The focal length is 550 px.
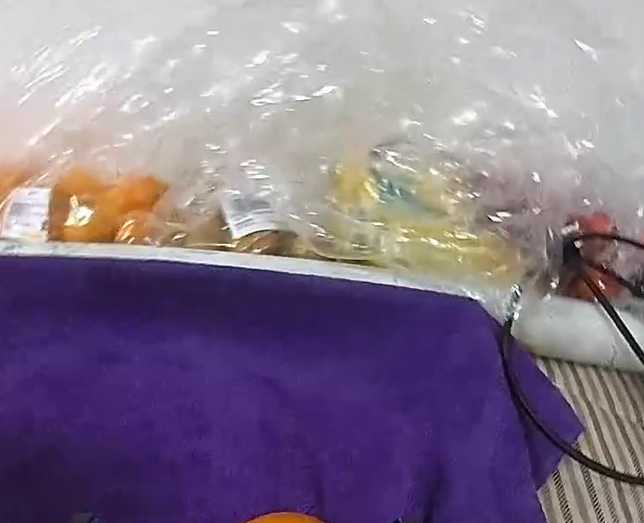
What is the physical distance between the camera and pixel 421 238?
27.5 cm

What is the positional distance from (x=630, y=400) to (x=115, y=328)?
0.271 metres

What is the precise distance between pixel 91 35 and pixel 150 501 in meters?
0.306

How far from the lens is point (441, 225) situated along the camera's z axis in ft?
0.905

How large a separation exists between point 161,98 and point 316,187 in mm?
131

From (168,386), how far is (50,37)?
272mm

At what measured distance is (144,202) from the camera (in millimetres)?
341

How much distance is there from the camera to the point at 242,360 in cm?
24.5

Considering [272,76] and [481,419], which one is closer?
[481,419]

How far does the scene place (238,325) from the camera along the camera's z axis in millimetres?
254

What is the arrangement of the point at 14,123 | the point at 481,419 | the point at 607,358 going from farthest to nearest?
the point at 14,123, the point at 607,358, the point at 481,419

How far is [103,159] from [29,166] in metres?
0.061

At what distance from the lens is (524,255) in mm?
260

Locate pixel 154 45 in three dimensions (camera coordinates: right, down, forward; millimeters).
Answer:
(-105, -151, 339)

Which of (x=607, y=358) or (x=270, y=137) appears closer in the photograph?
(x=607, y=358)

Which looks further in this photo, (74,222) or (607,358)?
(74,222)

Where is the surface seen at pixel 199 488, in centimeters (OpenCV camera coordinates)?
(-4.4, 8.1, 18.1)

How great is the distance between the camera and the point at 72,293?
25.8 centimetres

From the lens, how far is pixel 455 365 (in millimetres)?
223

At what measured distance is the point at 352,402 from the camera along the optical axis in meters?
0.226

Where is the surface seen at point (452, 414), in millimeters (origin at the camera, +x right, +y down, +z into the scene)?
(53, 58, 207)

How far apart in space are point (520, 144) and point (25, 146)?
32.6cm

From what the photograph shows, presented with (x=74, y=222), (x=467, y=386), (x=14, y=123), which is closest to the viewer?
(x=467, y=386)
